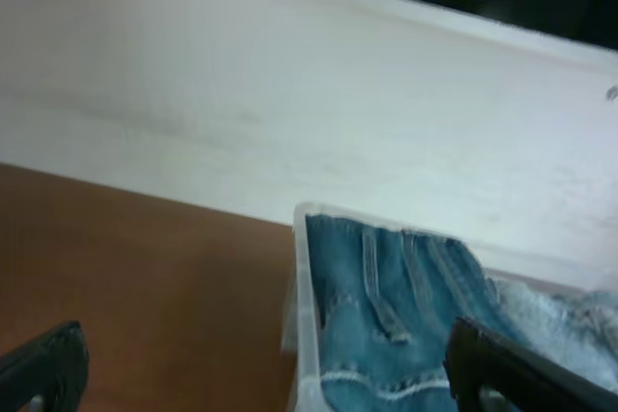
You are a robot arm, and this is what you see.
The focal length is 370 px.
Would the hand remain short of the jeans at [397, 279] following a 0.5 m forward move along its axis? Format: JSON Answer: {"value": false}
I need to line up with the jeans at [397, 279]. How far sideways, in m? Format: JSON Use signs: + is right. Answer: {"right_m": 0.116}
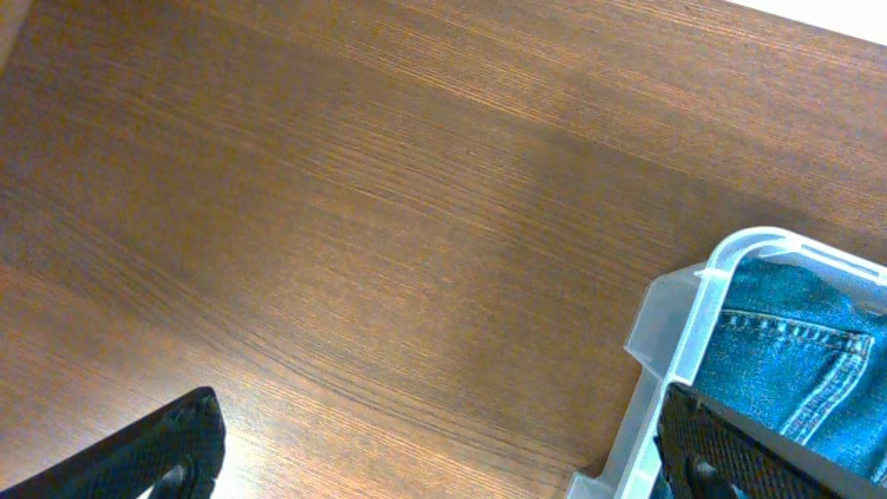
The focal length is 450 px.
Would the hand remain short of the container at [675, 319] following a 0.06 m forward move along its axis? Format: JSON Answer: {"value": true}
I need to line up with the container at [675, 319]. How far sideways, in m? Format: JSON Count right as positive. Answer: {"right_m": 0.127}
